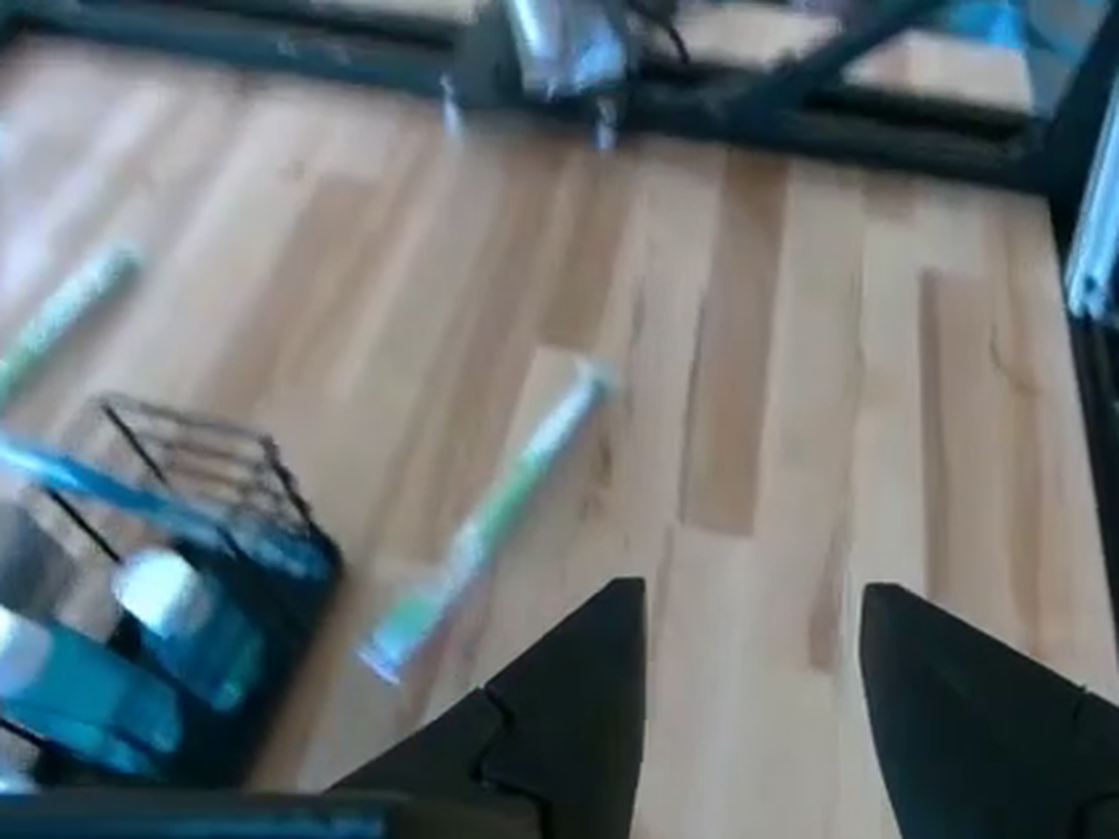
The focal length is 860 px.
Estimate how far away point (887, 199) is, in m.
0.58
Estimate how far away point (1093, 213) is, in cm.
52.9
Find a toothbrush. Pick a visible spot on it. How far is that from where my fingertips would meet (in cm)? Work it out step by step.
Where the fingertips would meet: pixel (754, 634), depth: about 11.0 cm
Toothbrush: pixel (408, 625), depth: about 38.0 cm
Ahead = object depth - fingertip depth = 38.0 - 11.0 = 27.0 cm
Right of the fingertips: about -12.8 cm
Down from the fingertips: about 4.4 cm
Distance = sqrt(ahead^2 + right^2 + down^2) = sqrt(27.0^2 + (-12.8)^2 + 4.4^2) = 30.2 cm
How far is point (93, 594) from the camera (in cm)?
38.4
